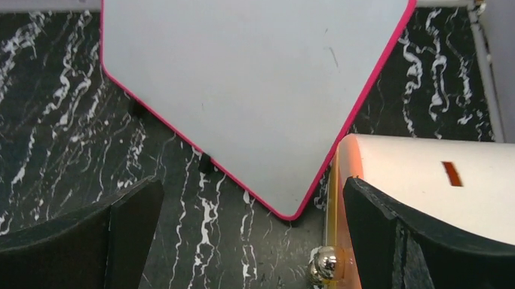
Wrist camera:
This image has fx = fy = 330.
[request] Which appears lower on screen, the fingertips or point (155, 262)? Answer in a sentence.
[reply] In the 2D image, point (155, 262) appears lower than the fingertips.
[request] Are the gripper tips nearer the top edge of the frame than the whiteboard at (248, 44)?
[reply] No.
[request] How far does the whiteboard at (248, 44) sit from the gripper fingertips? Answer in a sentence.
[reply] Measured from the fingertips, the whiteboard at (248, 44) is 9.6in away.
